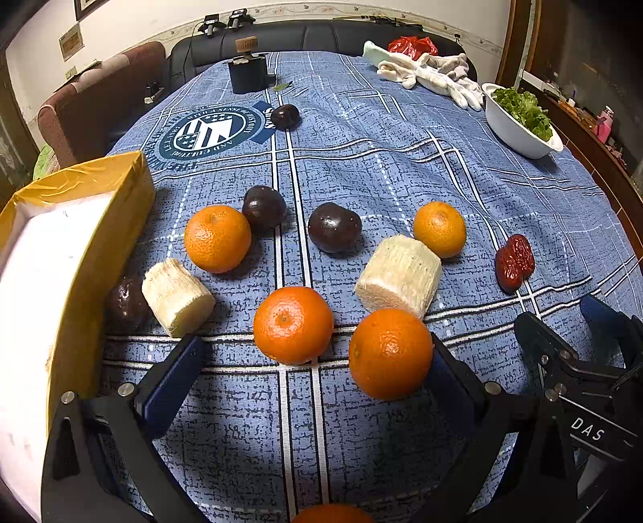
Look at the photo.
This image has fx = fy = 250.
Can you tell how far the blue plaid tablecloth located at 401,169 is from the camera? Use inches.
About 7.0 inches.
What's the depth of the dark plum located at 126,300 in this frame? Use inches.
Roughly 3.8 inches.
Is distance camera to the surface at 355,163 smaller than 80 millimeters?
no
